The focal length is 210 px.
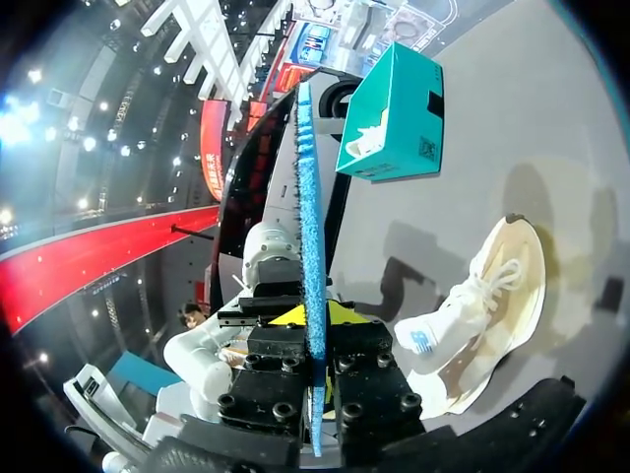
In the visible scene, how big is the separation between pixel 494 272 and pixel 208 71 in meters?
7.270

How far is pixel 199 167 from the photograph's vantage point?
4875 millimetres

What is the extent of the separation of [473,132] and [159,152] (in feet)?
20.625

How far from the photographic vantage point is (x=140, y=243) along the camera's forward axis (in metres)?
3.906

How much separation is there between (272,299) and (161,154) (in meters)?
6.169

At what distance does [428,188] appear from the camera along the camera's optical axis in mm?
400

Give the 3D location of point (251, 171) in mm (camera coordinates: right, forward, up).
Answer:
(-847, 2455, 687)

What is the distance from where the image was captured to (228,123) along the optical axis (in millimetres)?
4814

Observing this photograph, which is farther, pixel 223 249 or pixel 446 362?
pixel 223 249

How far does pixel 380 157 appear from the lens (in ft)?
1.291

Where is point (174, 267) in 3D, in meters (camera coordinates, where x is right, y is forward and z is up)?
(-4.210, 4.950, -1.180)

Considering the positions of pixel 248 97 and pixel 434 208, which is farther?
pixel 248 97

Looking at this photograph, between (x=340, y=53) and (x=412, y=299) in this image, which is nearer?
(x=412, y=299)

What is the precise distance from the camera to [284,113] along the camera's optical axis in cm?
240.2

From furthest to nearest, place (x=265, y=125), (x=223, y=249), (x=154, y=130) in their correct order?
(x=154, y=130)
(x=223, y=249)
(x=265, y=125)

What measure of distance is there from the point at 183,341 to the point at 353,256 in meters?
0.636

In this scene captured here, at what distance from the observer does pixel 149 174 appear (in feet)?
13.271

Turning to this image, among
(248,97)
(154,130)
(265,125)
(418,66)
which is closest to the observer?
(418,66)

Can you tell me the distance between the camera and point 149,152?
386.1 centimetres

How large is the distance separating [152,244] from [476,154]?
620.3cm

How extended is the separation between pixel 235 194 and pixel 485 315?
2.681 metres

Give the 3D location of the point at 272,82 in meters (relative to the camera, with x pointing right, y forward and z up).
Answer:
(-1.353, 4.844, 4.145)

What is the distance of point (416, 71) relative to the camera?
32.7cm
